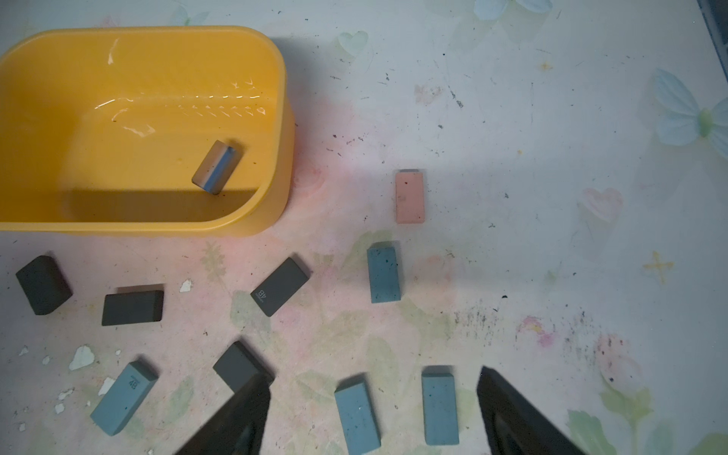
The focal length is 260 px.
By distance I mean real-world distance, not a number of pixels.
point-to-point distance the spot at (596,52)–the spot at (623,153):
11 centimetres
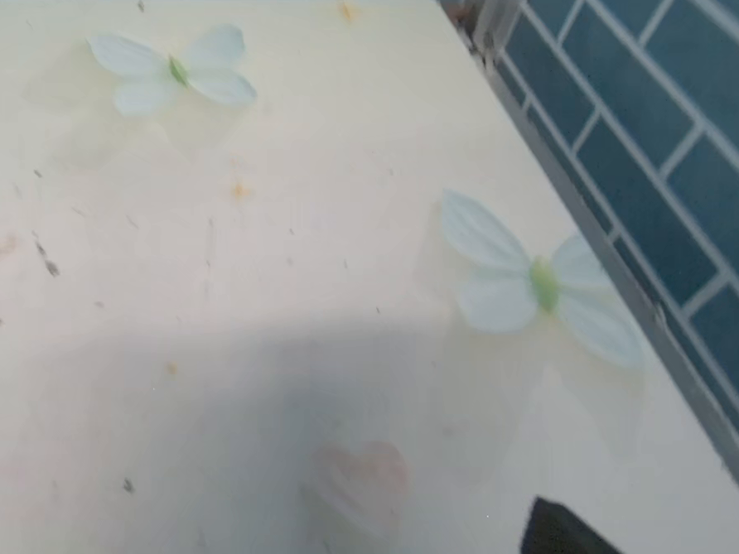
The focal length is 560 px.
point-to-point distance the spot at (132,51)–the spot at (487,456):
30 centimetres
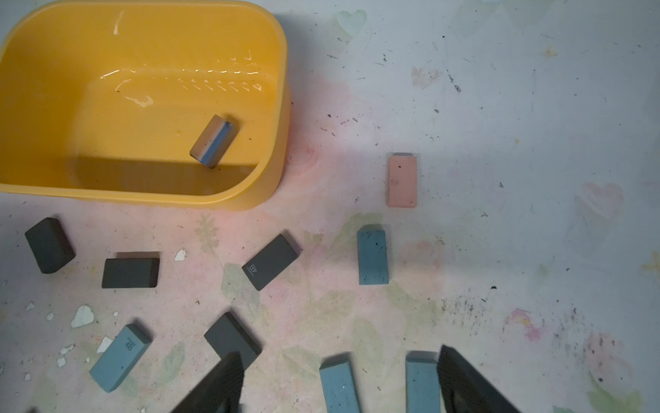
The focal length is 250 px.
point-to-point distance the spot at (84,84)–the spot at (299,247):
28 centimetres
